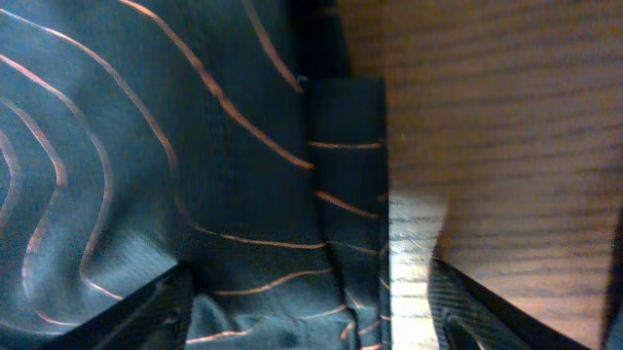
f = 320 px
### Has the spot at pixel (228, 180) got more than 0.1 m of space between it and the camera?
no

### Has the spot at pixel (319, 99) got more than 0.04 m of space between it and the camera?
yes

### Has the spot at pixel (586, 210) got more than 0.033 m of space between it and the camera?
yes

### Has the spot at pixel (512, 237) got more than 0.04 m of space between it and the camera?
yes

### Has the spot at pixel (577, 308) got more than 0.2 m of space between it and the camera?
no

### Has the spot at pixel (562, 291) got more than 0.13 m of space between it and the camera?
no

